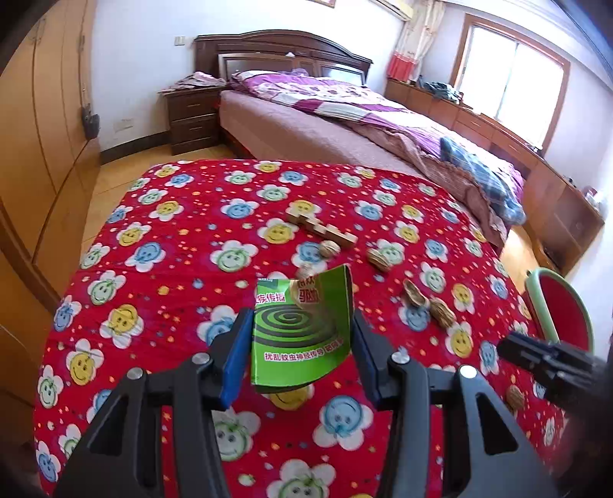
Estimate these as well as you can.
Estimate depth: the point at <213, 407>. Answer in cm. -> 6.2 centimetres
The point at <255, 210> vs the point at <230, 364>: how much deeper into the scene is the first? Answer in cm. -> 18.3 centimetres
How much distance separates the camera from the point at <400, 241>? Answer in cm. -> 26.0 centimetres
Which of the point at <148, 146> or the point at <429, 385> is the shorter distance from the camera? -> the point at <429, 385>
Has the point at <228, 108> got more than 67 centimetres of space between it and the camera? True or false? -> true
